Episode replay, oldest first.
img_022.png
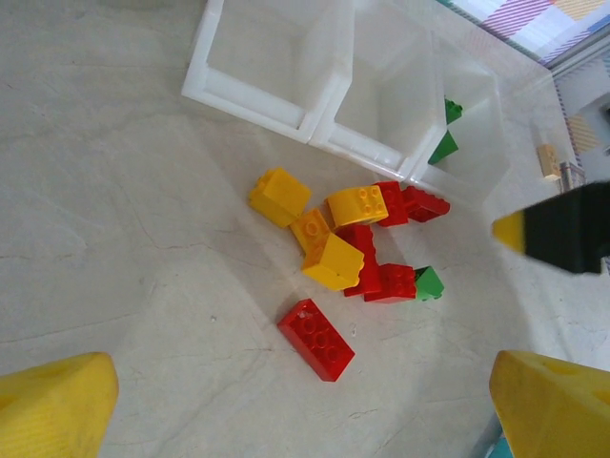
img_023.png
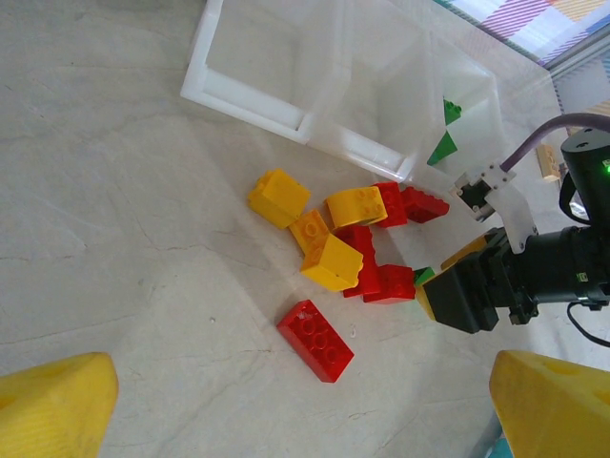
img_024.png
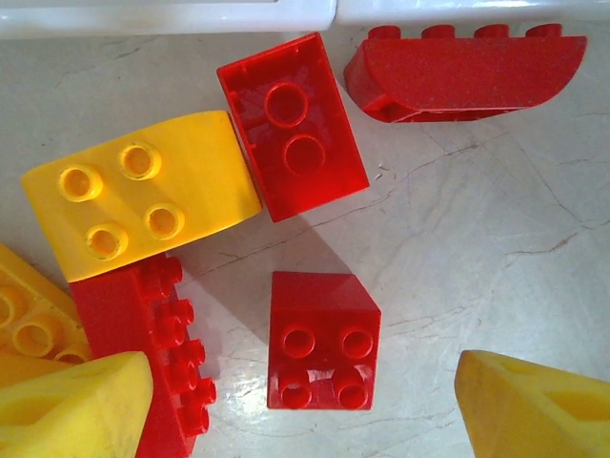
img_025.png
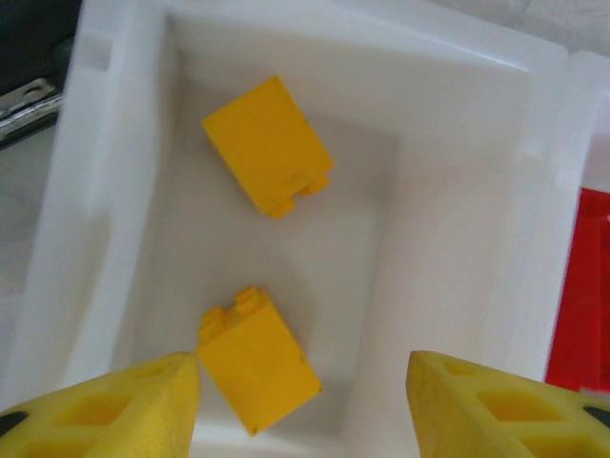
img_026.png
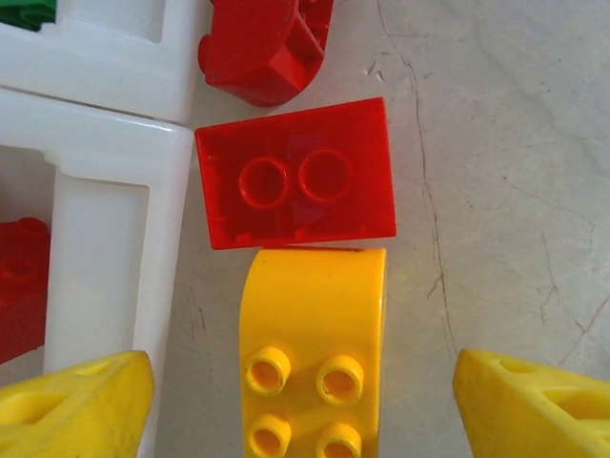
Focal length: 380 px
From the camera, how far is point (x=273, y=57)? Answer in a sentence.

Point (x=273, y=57) sits about 82 mm away.

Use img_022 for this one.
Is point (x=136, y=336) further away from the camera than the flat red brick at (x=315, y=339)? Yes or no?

No.

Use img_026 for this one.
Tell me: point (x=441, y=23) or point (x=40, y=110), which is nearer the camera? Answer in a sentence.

Point (x=40, y=110) is closer to the camera.

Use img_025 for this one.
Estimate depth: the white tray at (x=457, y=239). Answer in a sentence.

The depth is 117 mm.

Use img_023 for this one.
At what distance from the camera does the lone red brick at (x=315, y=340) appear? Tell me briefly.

Estimated at 310 mm.

